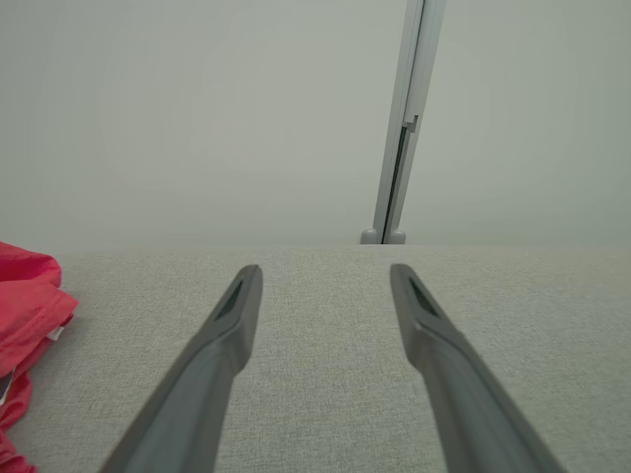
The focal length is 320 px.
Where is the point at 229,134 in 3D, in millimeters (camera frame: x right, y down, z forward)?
(-170, -204, 662)

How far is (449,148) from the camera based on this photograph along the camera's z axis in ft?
2.318

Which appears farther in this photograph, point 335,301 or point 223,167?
point 223,167

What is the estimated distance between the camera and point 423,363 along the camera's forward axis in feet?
0.246

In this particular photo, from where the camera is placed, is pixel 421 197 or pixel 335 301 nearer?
pixel 335 301

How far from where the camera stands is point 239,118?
650mm

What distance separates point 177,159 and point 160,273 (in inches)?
15.06

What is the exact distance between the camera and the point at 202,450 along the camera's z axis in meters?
0.061

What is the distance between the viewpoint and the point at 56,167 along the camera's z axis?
66.2 centimetres

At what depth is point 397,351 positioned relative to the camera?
0.259 m

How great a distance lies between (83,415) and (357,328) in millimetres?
205

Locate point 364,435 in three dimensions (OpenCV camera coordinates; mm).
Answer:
(31, 126, 197)

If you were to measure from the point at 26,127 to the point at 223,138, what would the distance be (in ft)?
1.193

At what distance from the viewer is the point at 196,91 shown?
2.040ft

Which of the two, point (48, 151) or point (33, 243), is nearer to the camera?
point (48, 151)

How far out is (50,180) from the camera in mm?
673

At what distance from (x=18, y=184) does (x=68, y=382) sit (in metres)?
0.650

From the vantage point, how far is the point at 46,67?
1.907ft

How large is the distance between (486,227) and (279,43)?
636mm

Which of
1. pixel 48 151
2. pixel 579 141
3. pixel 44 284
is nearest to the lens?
pixel 44 284

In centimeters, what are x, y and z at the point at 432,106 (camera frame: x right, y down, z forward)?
(24.2, -26.9, 66.4)

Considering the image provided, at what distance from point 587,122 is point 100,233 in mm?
1125

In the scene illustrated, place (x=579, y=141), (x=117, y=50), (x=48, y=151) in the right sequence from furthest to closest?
(x=579, y=141), (x=48, y=151), (x=117, y=50)
